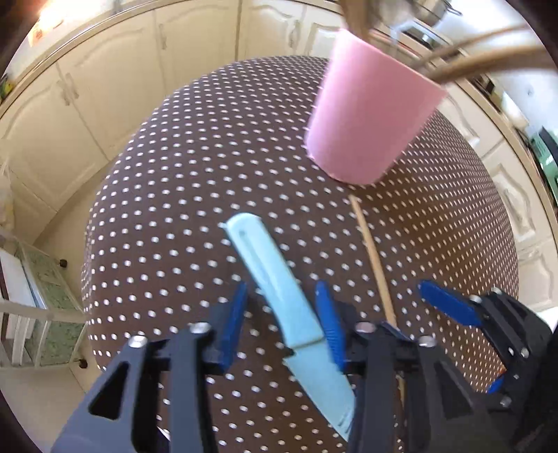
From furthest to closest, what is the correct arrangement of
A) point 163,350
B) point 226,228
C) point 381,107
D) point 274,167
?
point 274,167 > point 226,228 > point 381,107 > point 163,350

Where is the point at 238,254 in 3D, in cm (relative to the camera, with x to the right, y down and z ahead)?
(-2.7, 1.4, 13.4)

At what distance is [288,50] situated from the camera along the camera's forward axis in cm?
67.1

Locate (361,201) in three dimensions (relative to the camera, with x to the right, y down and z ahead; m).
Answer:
(0.065, -0.026, 0.163)

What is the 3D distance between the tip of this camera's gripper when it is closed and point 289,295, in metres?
0.008

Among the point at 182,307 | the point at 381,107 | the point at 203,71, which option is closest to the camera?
the point at 381,107

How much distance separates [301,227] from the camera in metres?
0.15

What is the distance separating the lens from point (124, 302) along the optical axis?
0.11 meters

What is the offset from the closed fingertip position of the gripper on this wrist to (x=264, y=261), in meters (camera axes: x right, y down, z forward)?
(-0.010, -0.018, 0.000)

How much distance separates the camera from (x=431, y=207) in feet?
0.58

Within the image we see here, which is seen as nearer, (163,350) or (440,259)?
(163,350)

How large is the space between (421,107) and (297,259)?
11.9cm

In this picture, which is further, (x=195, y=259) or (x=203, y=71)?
(x=203, y=71)

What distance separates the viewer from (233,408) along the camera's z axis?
0.10 meters

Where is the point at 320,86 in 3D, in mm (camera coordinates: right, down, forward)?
(50, -187, 223)

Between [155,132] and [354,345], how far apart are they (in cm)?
21.9

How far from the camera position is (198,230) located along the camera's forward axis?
0.444 ft

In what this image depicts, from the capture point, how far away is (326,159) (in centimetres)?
15.3

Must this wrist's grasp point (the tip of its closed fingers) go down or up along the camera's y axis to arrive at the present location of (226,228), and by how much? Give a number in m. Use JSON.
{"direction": "up", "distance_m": 0.038}

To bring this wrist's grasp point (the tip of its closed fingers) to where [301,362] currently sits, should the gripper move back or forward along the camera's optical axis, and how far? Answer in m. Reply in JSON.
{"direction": "back", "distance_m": 0.020}

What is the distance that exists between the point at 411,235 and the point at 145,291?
0.21 meters

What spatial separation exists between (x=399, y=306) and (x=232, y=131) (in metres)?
0.20

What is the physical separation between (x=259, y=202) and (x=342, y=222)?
6.2 cm

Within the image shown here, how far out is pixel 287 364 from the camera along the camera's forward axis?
110 mm

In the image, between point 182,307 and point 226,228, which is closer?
point 182,307

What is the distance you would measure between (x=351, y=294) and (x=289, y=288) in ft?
0.14

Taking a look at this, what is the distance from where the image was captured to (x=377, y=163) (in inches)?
5.14
